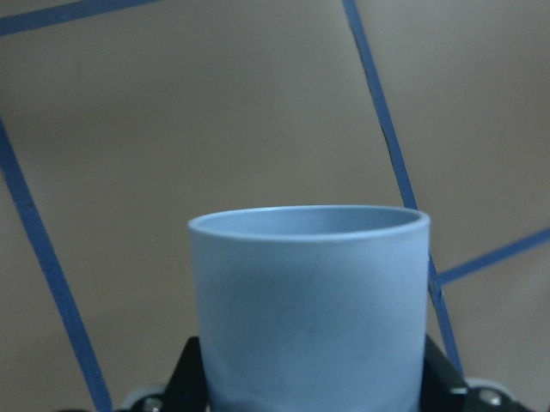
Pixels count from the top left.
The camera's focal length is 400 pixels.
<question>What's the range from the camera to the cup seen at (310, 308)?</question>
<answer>4.6 inches.</answer>
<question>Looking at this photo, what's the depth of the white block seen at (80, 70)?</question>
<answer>No white block in this image.</answer>
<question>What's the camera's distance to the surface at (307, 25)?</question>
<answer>10.6 inches.</answer>
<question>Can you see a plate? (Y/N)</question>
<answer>N.</answer>
